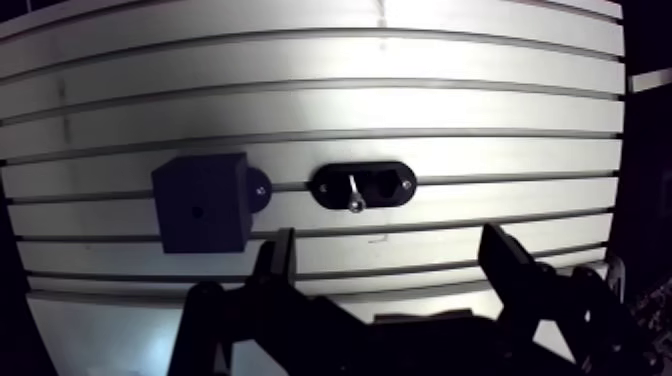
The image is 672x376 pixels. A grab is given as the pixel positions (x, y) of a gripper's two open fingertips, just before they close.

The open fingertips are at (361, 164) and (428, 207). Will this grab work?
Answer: No

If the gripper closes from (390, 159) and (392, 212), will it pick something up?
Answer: Yes

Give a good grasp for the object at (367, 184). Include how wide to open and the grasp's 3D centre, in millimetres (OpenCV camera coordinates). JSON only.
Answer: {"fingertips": [[342, 225], [348, 158]], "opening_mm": 65, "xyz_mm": [23, 1, 360]}

